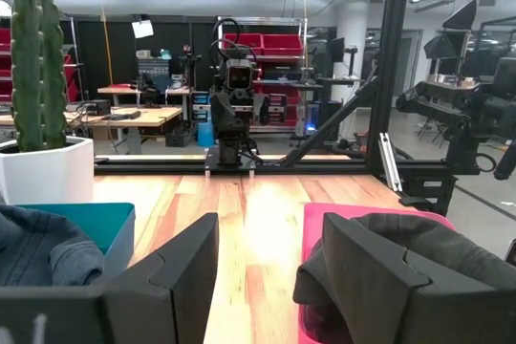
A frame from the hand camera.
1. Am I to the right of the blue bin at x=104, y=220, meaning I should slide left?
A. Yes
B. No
A
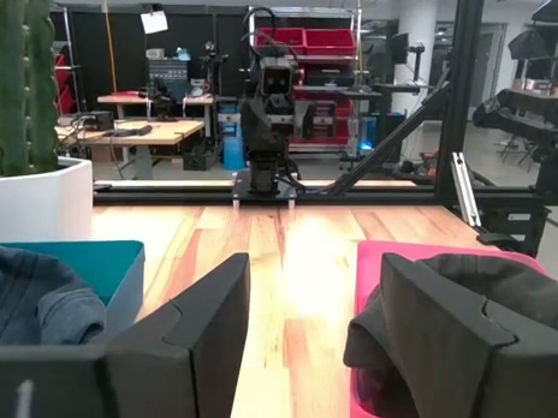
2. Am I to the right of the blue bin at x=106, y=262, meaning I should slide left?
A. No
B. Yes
B
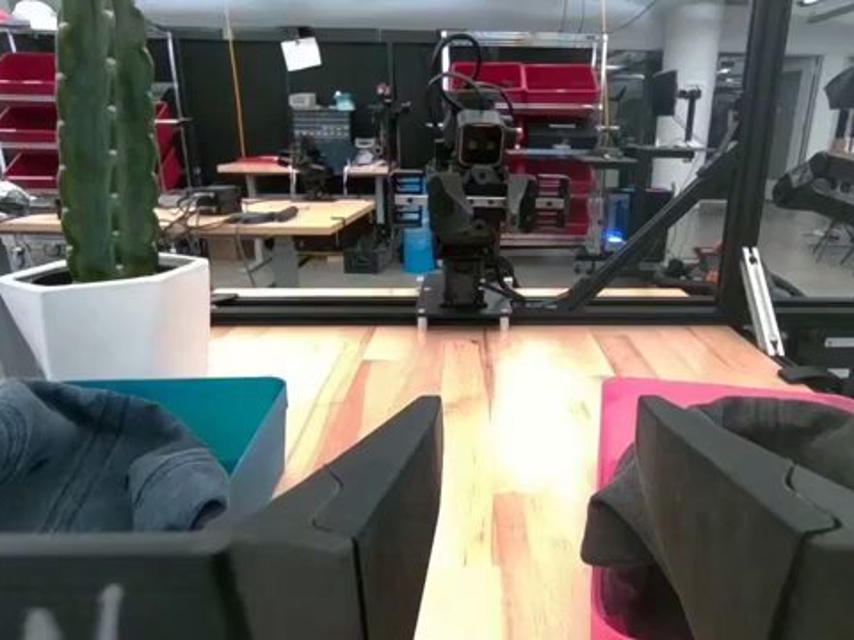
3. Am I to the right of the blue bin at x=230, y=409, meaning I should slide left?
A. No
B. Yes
B
